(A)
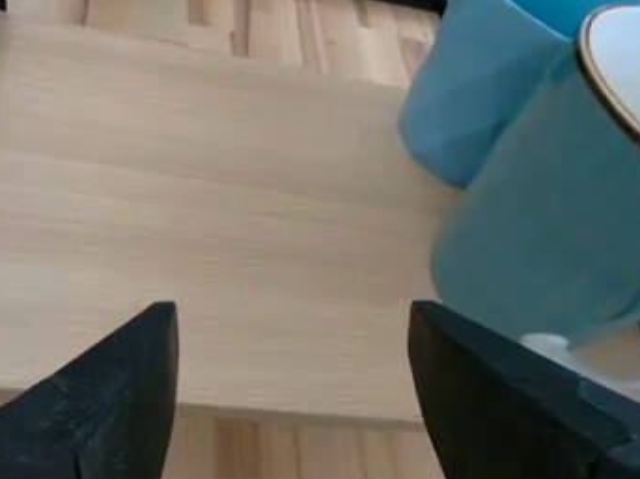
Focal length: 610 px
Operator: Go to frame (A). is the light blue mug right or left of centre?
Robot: Right
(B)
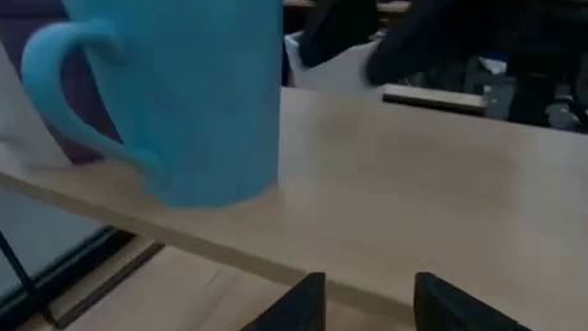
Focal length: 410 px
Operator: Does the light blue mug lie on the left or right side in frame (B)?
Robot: Left
